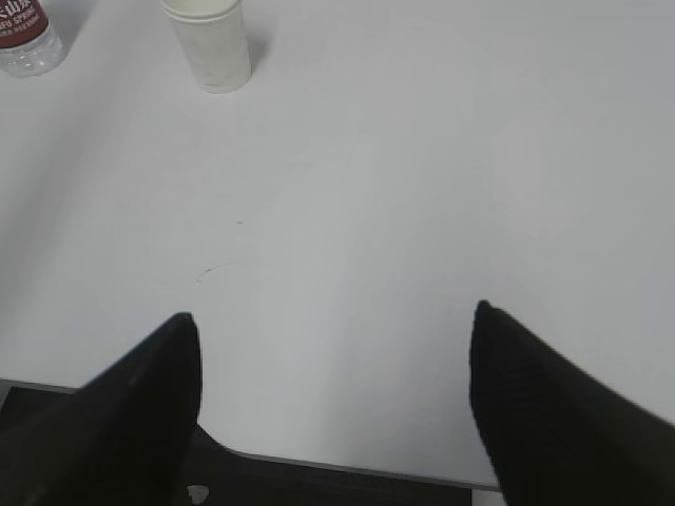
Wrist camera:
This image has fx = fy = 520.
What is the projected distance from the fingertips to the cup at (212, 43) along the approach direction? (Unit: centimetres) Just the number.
36.8

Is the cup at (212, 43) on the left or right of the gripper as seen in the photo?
left

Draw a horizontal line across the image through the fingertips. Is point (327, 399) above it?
no

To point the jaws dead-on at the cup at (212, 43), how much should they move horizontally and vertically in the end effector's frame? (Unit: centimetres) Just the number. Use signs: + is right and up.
[-9.6, 3.8]

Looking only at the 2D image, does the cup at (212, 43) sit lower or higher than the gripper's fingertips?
higher

